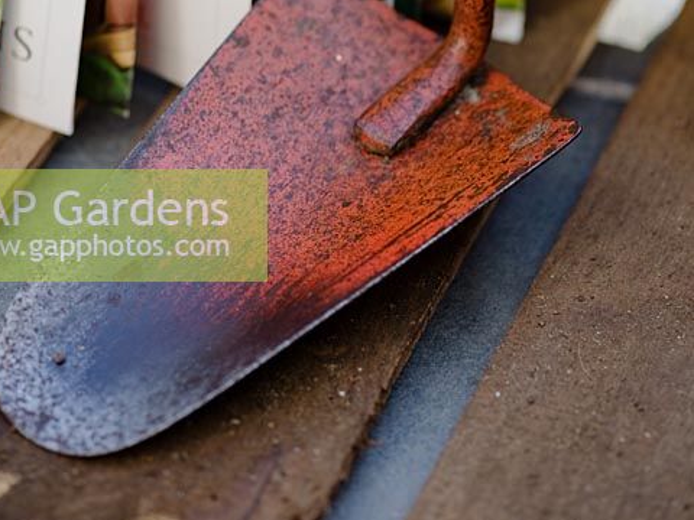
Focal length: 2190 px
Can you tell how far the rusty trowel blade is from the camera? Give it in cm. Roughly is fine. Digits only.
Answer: 48
